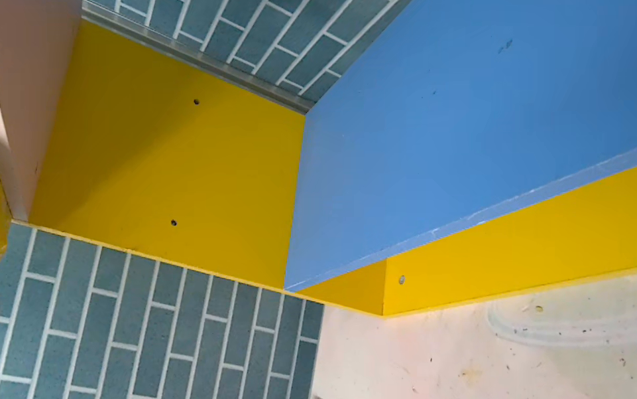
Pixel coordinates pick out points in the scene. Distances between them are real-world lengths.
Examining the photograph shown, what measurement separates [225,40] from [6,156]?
44.5 centimetres

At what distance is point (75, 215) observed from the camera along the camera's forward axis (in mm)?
394

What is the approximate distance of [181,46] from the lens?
2.281 feet

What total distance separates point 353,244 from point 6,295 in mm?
457

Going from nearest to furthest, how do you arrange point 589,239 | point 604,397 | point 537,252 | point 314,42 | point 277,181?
point 604,397
point 589,239
point 537,252
point 277,181
point 314,42

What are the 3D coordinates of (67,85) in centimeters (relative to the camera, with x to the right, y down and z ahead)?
(-23.9, -9.8, 42.8)

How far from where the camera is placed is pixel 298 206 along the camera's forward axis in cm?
50.4

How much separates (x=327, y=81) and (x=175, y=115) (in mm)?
309

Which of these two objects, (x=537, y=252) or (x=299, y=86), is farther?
(x=299, y=86)

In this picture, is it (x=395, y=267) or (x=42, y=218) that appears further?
(x=395, y=267)

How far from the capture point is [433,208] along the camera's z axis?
0.310m

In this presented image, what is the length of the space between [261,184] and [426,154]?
0.216 meters

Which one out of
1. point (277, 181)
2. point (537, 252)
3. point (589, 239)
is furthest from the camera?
point (277, 181)

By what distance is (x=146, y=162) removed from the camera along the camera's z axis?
0.445 m

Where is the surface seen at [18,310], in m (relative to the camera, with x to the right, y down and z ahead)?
(-0.387, 0.132, 0.526)

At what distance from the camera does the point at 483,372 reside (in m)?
0.405

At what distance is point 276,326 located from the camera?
2.302 feet

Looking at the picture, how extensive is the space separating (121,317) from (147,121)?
0.914 feet

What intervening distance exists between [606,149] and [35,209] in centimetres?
40.9

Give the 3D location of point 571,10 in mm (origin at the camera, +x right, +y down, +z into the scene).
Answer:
(128, -87, 271)

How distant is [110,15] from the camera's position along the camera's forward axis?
0.650 metres

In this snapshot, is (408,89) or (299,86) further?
(299,86)

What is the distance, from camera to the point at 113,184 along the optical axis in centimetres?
42.1
